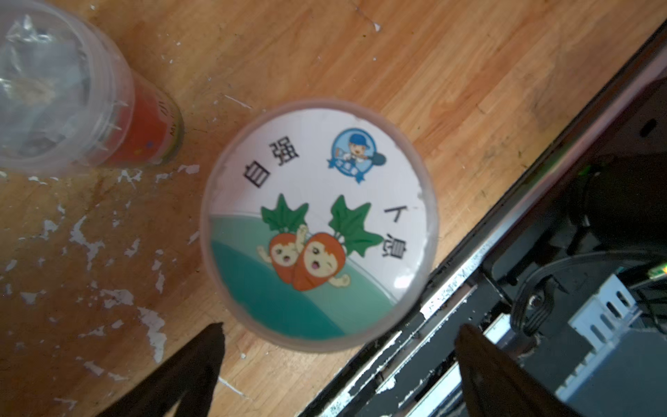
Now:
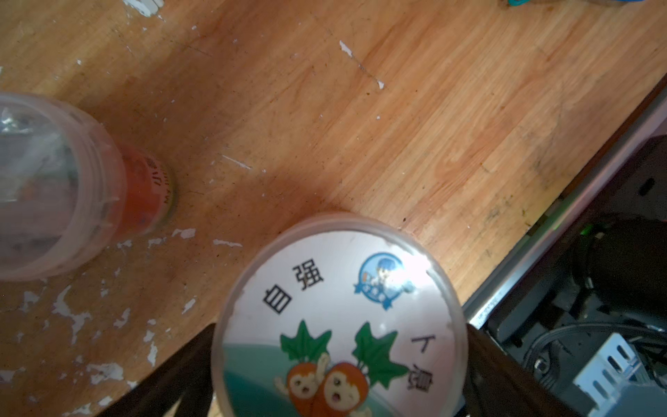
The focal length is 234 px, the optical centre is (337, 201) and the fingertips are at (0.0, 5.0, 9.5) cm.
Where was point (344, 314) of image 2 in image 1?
[319, 188]
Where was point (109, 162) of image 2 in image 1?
[118, 69]
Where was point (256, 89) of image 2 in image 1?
[257, 32]
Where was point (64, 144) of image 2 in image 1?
[79, 51]
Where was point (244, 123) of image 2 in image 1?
[245, 64]
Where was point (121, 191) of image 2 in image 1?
[129, 99]
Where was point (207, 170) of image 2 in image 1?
[210, 109]
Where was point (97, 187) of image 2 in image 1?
[107, 89]
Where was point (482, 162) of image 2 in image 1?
[477, 103]
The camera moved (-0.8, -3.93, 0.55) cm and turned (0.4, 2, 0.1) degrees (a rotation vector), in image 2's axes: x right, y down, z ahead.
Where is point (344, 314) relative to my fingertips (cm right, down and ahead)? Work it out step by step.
Match in image 1: (319, 188)
Lens distortion: small
Corrected for the turn = (319, 188) rotated by (-0.4, -2, -0.1) degrees = (311, 190)
Disparity in y = 190 - 314 = -124 px
Pixels from centre = 190 - 201 = -11 px
Depth = (focal length * move down - pixels from centre * move ahead) / disparity = (234 * (-3.93) - (-11) * 0.55) / (-124) = (-919.62 - (-6.05)) / (-124) = -913.57 / (-124) = 7.4 cm
Right of the camera ≈ 0.2 cm
Down from the camera ≈ 3.3 cm
Offset = (right, down, depth) - fingertips = (0.2, 3.3, 7.4) - (0.0, 5.0, 9.5) = (0.2, -1.7, -2.1) cm
Between the fingers? no
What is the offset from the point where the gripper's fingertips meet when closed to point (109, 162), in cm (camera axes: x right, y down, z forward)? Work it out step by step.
Match in image 1: (118, 69)
Lens distortion: small
Corrected for the turn = (118, 69) rotated by (-0.4, -2, -0.1) degrees = (103, 67)
Disparity in y = 67 - 162 = -95 px
Pixels from centre = 67 - 201 = -134 px
Depth = (focal length * move down - pixels from centre * move ahead) / disparity = (234 * (-3.93) - (-134) * 0.55) / (-95) = (-919.62 - (-73.7)) / (-95) = -845.92 / (-95) = 8.9 cm
Right of the camera = (x - centre x) * depth / focal length = (109 - 337) * 8.9 / 234 = -8.7 cm
Down from the camera = (y - centre y) * depth / focal length = (162 - 201) * 8.9 / 234 = -1.5 cm
Offset = (right, down, depth) - fingertips = (-8.7, -1.5, 8.9) - (0.0, 5.0, 9.5) = (-8.7, -6.5, -0.6) cm
Between the fingers? no
